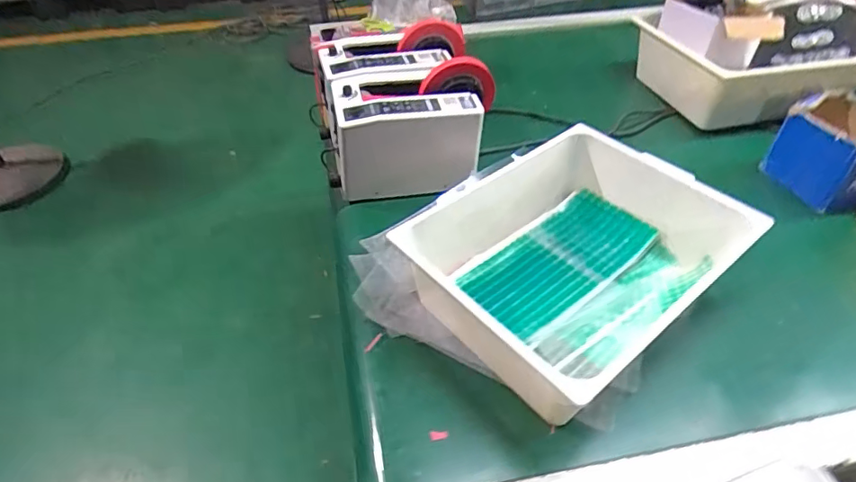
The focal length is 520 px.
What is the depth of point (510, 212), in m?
0.588
